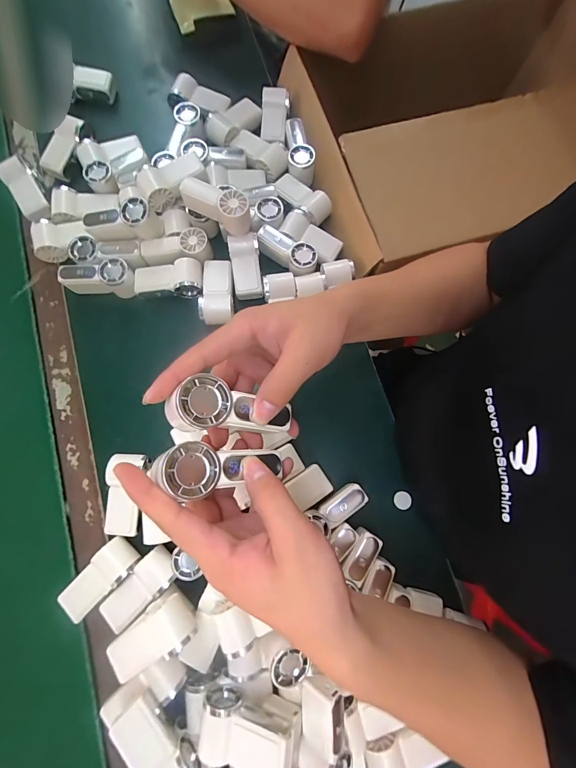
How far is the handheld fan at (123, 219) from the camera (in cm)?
42.6
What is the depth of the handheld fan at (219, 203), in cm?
43.1
